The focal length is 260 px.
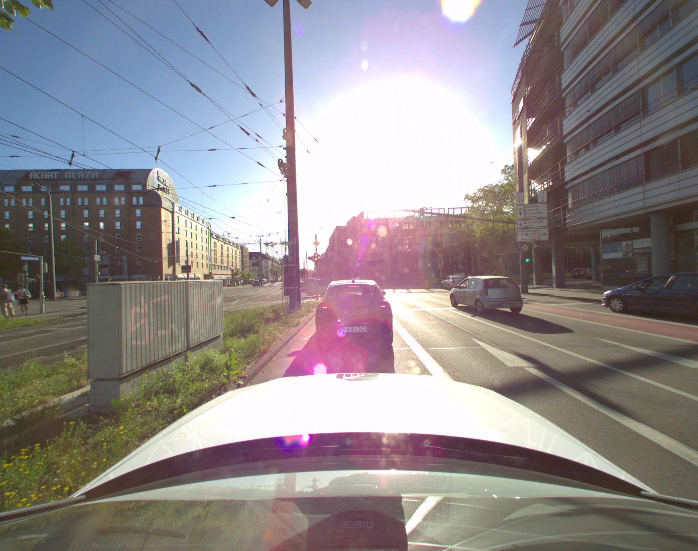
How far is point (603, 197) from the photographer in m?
15.5

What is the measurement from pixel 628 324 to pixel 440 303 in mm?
7025

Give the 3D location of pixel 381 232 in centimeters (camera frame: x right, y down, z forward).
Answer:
(778, -1172, 7459)

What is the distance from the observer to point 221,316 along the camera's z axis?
517 centimetres

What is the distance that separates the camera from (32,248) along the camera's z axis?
191ft

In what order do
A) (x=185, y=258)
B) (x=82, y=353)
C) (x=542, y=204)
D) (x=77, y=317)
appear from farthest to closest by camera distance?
(x=185, y=258) → (x=542, y=204) → (x=77, y=317) → (x=82, y=353)

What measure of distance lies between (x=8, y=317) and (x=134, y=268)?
57.0 meters

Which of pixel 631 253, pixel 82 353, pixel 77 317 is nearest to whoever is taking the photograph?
pixel 82 353

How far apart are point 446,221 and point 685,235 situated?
64.1 metres

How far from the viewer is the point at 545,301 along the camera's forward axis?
13.8 meters

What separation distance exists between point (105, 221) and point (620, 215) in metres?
84.1

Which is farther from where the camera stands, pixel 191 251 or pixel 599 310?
pixel 191 251

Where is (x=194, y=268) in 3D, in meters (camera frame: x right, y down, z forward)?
(-46.77, -1.69, 76.41)

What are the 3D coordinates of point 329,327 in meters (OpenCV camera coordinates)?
(-0.50, 1.08, 5.30)

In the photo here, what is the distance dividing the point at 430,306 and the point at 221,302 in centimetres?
1009

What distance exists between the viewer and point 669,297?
8.19m

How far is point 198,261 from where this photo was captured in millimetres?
79847

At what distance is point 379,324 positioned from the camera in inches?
214

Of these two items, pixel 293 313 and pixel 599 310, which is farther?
pixel 599 310

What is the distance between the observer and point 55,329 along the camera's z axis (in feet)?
34.4

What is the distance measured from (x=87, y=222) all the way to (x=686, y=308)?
87.5 meters

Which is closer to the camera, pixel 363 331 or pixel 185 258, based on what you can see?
pixel 363 331

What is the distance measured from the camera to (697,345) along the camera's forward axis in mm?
5351
